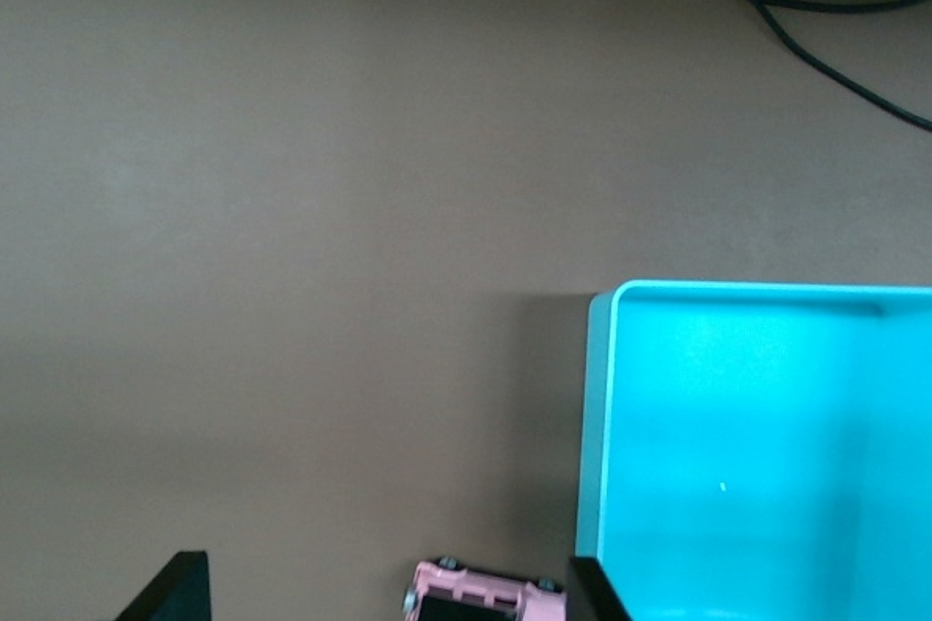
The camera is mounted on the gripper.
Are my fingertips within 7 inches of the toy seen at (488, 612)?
No

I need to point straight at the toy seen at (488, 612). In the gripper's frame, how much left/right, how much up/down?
Right: 2.1 inches, down: 6.4 inches

